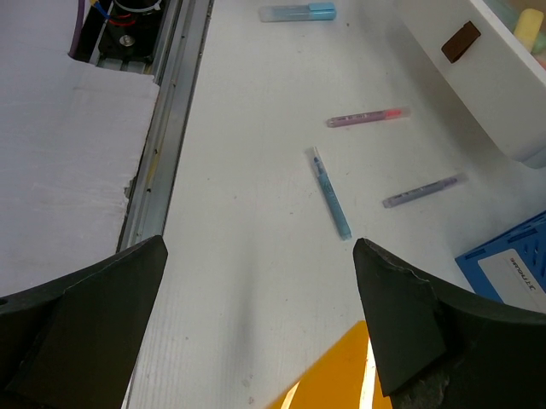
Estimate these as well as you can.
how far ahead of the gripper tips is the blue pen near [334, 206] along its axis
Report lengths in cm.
The remaining forward travel before the fingers are even with the blue pen near [334, 206] is 16.3cm.
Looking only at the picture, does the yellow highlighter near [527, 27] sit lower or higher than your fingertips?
In the picture, the yellow highlighter near [527, 27] appears higher than the fingertips.
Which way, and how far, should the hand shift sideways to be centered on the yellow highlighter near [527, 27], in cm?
The off-center distance of the yellow highlighter near [527, 27] from the gripper centerline is 28.7cm right.
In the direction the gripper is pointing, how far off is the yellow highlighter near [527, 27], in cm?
The forward offset of the yellow highlighter near [527, 27] from the gripper's fingertips along the approach axis is 31.1cm.
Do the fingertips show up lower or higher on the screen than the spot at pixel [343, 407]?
In the photo, the fingertips appear higher than the spot at pixel [343, 407].
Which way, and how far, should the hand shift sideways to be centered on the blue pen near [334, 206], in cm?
The lateral move that lines the hand up with the blue pen near [334, 206] is 7.5cm right.
